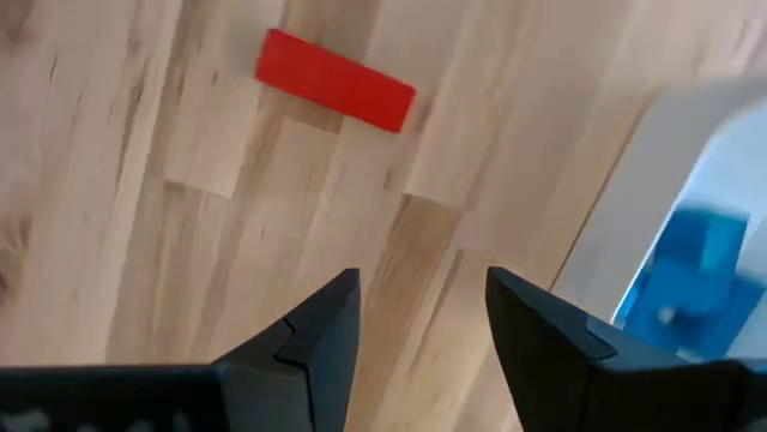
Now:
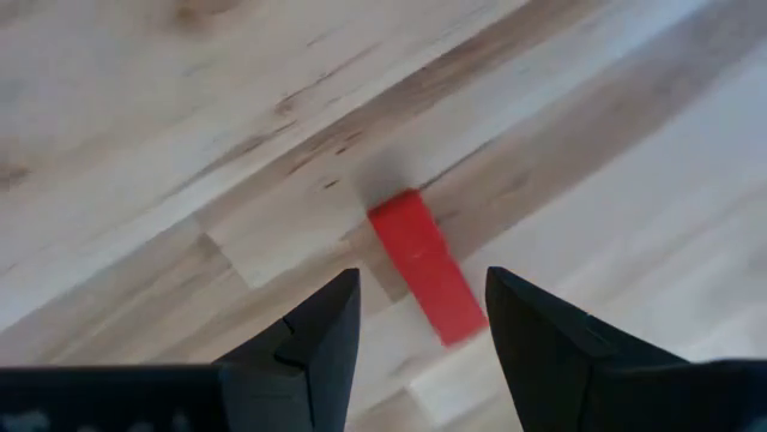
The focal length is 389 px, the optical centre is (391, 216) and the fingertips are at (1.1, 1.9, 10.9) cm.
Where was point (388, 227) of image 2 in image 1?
[278, 70]
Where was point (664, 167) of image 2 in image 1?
out of view
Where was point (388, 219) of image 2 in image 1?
[271, 62]
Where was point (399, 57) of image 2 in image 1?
out of view
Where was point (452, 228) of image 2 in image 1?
[333, 39]
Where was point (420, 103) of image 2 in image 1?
out of view
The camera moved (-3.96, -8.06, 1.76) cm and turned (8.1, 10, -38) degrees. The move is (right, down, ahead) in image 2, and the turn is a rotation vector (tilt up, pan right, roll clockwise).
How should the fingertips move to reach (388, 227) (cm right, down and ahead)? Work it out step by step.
Match in image 1: (278, 70)
Lens distortion: small
Without the rotation = (278, 70) rotated by (-8.1, -10, 38) degrees = (312, 63)
Parallax in y = 63 − 227 = -164 px
Pixels from centre = 63 − 216 = -153 px
Depth = (focal length × move down − pixels from centre × move ahead) ÷ parallax = (389 × (-8.06) − (-153) × 1.76) ÷ (-164) = (-3135.34 − (-269.28)) ÷ (-164) = -2866.06 ÷ (-164) = 17.5 cm
Right of the camera = (x − centre x) × depth ÷ focal length = (388 − 391) × 17.5 ÷ 389 = -0.1 cm
Down from the camera = (y − centre y) × depth ÷ focal length = (227 − 216) × 17.5 ÷ 389 = 0.5 cm
From the fingertips = (right, down, depth) − fingertips = (-0.1, 0.5, 17.5) − (1.1, 1.9, 10.9) = (-1.2, -1.4, 6.6) cm
Would closing now pinch that exact spot? no
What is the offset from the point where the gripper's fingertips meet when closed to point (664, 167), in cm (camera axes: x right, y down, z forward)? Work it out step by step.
Match in image 1: out of view, so can't triangulate
Depth by eye ≈ 20.5 cm
Right of the camera = (x − centre x) × depth ÷ focal length = (664 − 391) × 20.5 ÷ 389 = 14.4 cm
Down from the camera = (y − centre y) × depth ÷ focal length = (167 − 216) × 20.5 ÷ 389 = -2.6 cm
From the fingertips = (right, down, depth) − fingertips = (14.4, -2.6, 20.5) − (1.1, 1.9, 10.9) = (13.3, -4.5, 9.6) cm
Would closing now pinch that exact spot? no
